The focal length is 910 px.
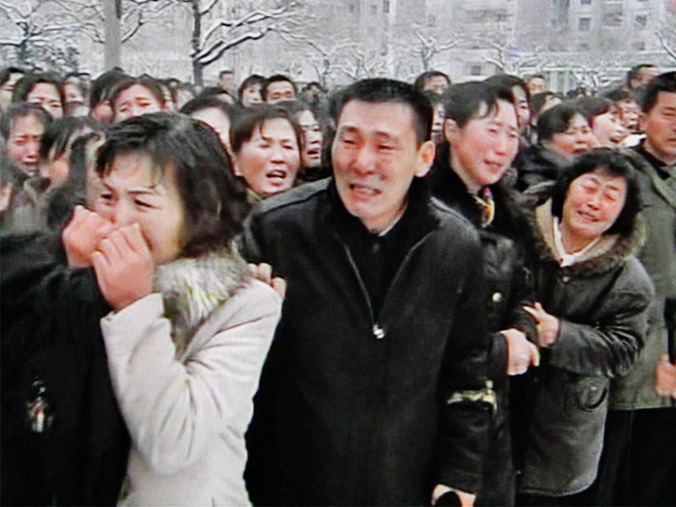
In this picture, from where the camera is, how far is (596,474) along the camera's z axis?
2.53 m

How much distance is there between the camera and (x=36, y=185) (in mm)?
2398

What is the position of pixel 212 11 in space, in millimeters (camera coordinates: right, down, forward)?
(-394, -758, 2840)

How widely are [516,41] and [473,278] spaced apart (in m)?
1.28

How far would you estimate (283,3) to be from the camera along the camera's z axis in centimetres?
264

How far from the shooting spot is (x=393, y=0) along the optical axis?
7.70ft

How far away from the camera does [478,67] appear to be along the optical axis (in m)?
2.79

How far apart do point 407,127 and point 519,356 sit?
66cm

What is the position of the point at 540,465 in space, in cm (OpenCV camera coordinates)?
(52, 55, 235)

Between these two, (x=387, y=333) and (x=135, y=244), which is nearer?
(x=135, y=244)

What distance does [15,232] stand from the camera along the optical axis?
1.42m

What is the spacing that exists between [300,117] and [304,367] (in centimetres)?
177

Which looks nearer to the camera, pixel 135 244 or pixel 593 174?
pixel 135 244

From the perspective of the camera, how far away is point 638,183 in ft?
8.45

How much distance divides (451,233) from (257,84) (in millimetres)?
3310

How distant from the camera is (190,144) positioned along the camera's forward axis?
4.64 feet

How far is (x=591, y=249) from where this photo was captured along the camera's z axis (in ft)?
7.79

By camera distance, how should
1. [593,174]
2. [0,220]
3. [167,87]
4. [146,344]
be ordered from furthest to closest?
1. [167,87]
2. [593,174]
3. [0,220]
4. [146,344]

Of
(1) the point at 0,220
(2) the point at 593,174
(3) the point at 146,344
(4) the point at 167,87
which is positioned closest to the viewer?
(3) the point at 146,344

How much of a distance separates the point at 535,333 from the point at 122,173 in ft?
3.72

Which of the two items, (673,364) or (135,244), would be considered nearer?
(135,244)

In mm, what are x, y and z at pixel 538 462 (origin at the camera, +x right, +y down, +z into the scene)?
(518, 540, 2346)

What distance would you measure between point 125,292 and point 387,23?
4.48ft
